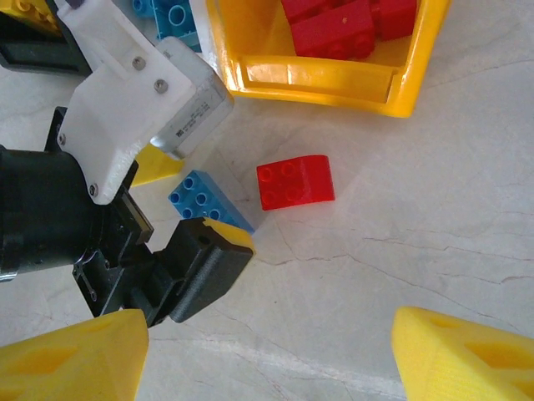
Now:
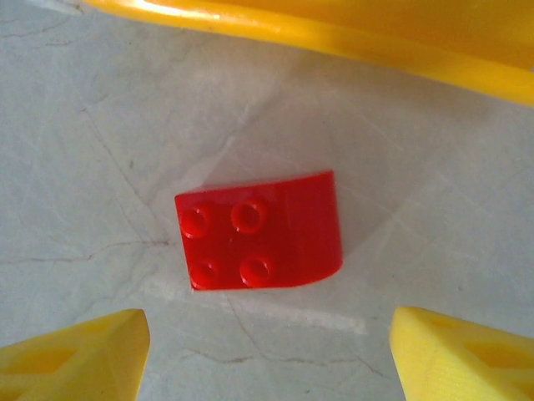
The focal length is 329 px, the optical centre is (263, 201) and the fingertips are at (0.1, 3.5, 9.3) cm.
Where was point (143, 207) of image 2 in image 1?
[237, 183]
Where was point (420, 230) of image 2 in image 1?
[370, 181]
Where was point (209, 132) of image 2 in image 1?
[270, 144]
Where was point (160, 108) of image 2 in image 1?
[248, 135]
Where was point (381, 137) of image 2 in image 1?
[348, 140]
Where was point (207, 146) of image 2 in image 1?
[269, 150]
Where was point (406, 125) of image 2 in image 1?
[359, 135]
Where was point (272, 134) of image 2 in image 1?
[299, 142]
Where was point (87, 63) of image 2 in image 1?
[215, 119]
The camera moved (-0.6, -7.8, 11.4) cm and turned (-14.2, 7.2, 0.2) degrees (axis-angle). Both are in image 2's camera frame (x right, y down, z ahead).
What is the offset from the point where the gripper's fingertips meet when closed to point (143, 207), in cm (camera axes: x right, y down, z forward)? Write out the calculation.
Match in image 1: (237, 183)
Lens distortion: small
Without the rotation = (237, 183) rotated by (14.2, -7.2, -0.2) degrees = (192, 97)
Shift in y = 97 - 207 = -110 px
Pixels from centre = 97 - 201 = -104 px
Depth = (focal length · move down - pixels from centre · move ahead) / shift = (329 · (-7.8) - (-104) · 11.4) / (-110) = (-2566.2 - (-1185.6)) / (-110) = -1380.6 / (-110) = 12.6 cm
Right of the camera = (x - centre x) · depth / focal length = (143 - 263) · 12.6 / 329 = -4.6 cm
Down from the camera = (y - centre y) · depth / focal length = (207 - 201) · 12.6 / 329 = 0.2 cm
From the fingertips = (right, down, depth) - fingertips = (-4.6, 0.2, 12.6) - (0.1, 3.5, 9.3) = (-4.7, -3.3, 3.3) cm
Between the fingers? no
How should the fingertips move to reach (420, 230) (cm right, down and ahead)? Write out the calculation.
Match in image 1: (370, 181)
Lens distortion: small
Without the rotation = (370, 181) rotated by (14.2, -7.2, -0.2) degrees = (329, 98)
Shift in y = 98 - 230 = -132 px
Pixels from centre = 98 - 201 = -103 px
Depth = (focal length · move down - pixels from centre · move ahead) / shift = (329 · (-7.8) - (-103) · 11.4) / (-132) = (-2566.2 - (-1174.2)) / (-132) = -1392 / (-132) = 10.5 cm
Right of the camera = (x - centre x) · depth / focal length = (420 - 263) · 10.5 / 329 = 5.0 cm
Down from the camera = (y - centre y) · depth / focal length = (230 - 201) · 10.5 / 329 = 0.9 cm
From the fingertips = (right, down, depth) - fingertips = (5.0, 0.9, 10.5) - (0.1, 3.5, 9.3) = (4.9, -2.6, 1.2) cm
Between the fingers? no
